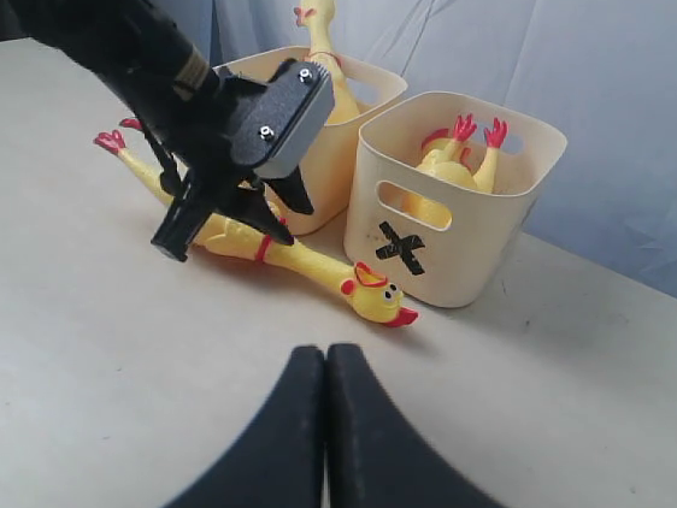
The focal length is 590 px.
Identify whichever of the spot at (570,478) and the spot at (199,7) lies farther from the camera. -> the spot at (199,7)
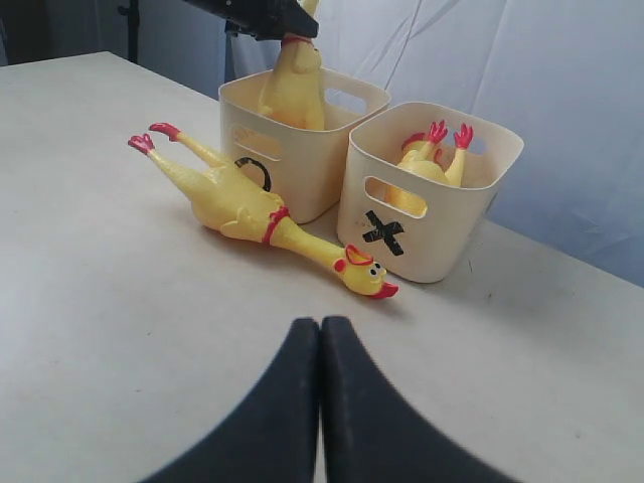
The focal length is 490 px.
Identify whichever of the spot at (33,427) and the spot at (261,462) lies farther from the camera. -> the spot at (33,427)
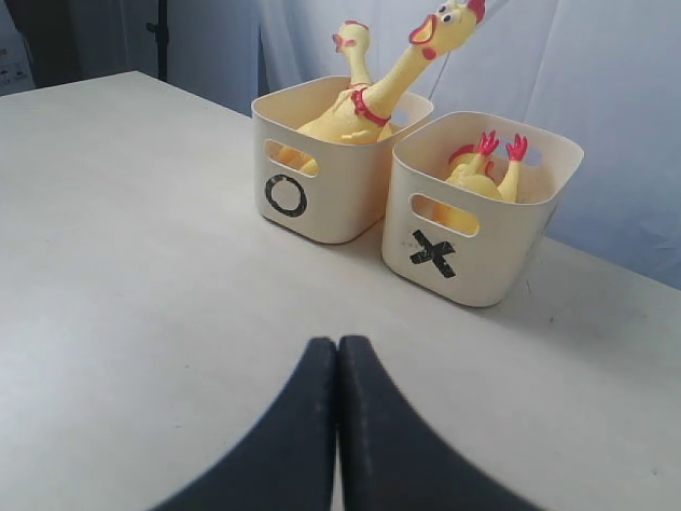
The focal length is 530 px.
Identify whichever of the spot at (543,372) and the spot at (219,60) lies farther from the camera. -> the spot at (219,60)
